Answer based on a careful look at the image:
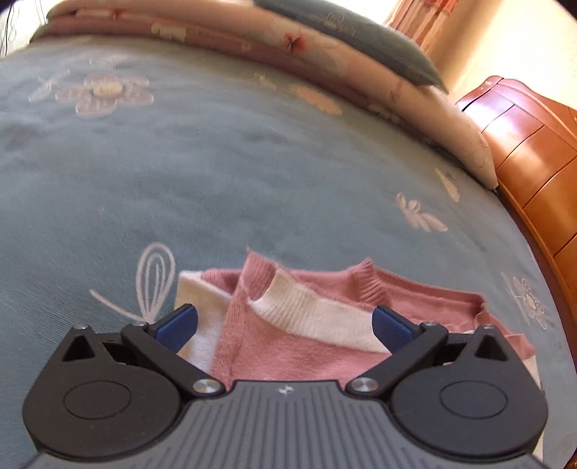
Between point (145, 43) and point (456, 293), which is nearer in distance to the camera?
point (456, 293)

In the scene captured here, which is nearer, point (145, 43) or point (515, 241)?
point (145, 43)

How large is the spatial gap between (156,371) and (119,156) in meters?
0.24

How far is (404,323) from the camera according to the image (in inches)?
4.12

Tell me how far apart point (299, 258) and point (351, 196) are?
5.82 inches

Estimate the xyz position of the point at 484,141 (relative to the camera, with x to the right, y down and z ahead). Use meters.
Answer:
(0.797, -0.414, 0.805)

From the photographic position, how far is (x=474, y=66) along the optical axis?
4.198 ft

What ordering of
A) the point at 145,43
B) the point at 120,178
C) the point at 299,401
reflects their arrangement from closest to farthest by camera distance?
1. the point at 299,401
2. the point at 120,178
3. the point at 145,43

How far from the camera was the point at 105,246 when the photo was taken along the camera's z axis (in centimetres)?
16.3

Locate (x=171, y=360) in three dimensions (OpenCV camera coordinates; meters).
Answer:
(-0.034, 0.035, 0.070)

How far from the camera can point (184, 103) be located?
1.108 feet

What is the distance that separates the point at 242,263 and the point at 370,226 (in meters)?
0.18

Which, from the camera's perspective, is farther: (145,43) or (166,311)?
(145,43)

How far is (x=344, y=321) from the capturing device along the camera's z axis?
190 mm

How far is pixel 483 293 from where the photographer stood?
335mm

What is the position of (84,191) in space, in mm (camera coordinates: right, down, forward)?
(-175, -46, 182)

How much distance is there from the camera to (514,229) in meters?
0.70

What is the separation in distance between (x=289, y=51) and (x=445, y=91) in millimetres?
522

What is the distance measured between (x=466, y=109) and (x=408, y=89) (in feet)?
3.03

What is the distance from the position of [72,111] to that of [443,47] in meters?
2.56

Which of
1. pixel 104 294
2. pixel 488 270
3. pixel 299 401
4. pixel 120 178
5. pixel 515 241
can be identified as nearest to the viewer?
pixel 299 401

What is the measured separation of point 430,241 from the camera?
35.9 centimetres

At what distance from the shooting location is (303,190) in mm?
307
